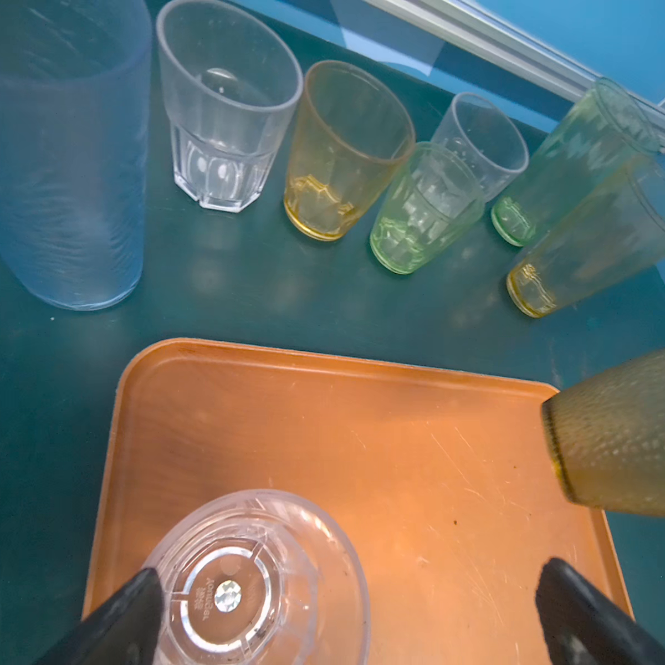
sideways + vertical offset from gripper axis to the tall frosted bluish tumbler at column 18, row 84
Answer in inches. Shift 3.6 inches to the left and 4.2 inches up.
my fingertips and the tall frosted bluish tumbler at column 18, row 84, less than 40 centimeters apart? yep
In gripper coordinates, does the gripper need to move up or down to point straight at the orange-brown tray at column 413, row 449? In the gripper's own frame, the vertical direction toward the orange-brown tray at column 413, row 449 is down.
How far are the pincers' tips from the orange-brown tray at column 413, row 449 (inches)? It measures 7.4 inches.
